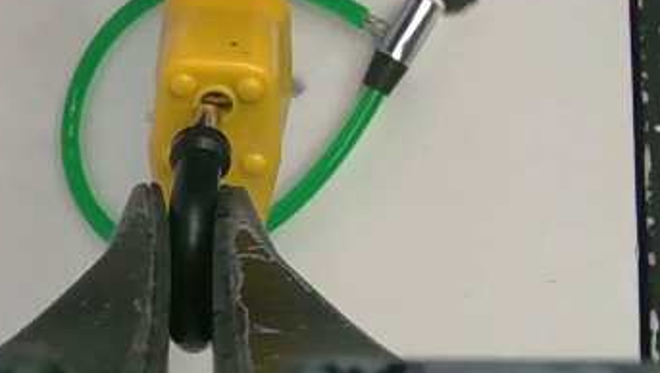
Based on this photo, what's the distance between point column 401, row 335 and point column 216, row 6 (centimetres)?
Answer: Approximately 33.3 centimeters.
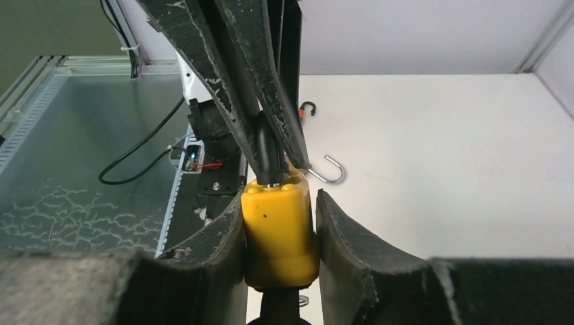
Based on this photo, what's the distance between point column 185, row 182 and point column 514, row 177 (centimetres)?
Answer: Approximately 61.5 centimeters.
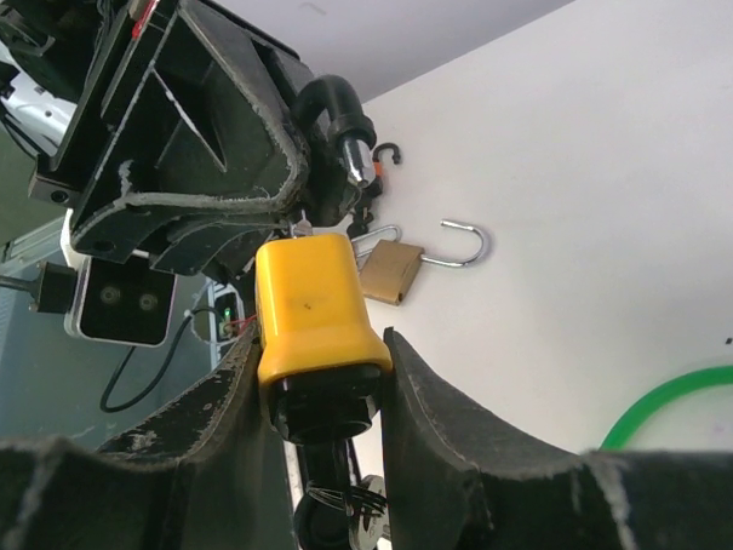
Based on this photo, what's the distance between point column 13, row 250 and point column 138, row 231 (centimetres)?
Answer: Approximately 81.2 centimeters.
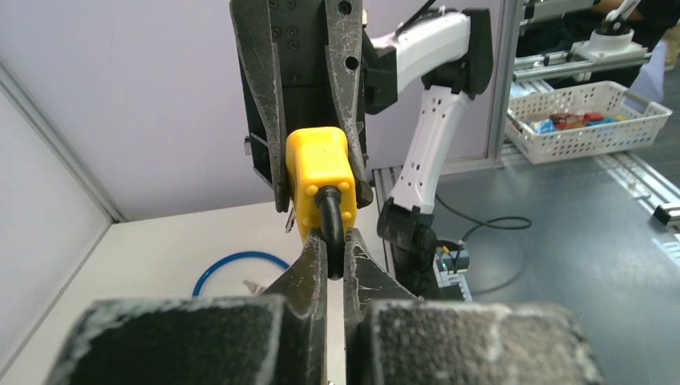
Based on this photo, what's the distance between point column 483, row 117 and point column 566, row 99 (centimetres)?
Answer: Approximately 29.0 centimeters.
